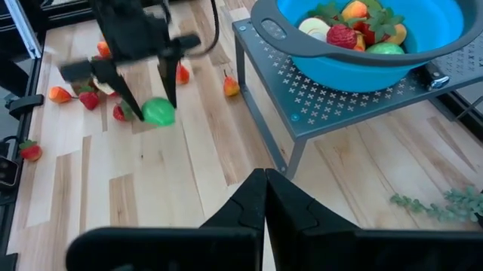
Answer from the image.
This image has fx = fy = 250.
[request] the bright green toy fruit near x=158, y=109, width
Round it. Use a full sentence.
[reply] Side to side, the width of the bright green toy fruit near x=158, y=109 is about 4 cm.
[request] How do the red strawberry near x=341, y=34 and the bright green toy fruit near x=158, y=109 compare, which is closer to the camera? Use a full sentence.
[reply] Out of the red strawberry near x=341, y=34 and the bright green toy fruit near x=158, y=109, closest to the camera is the red strawberry.
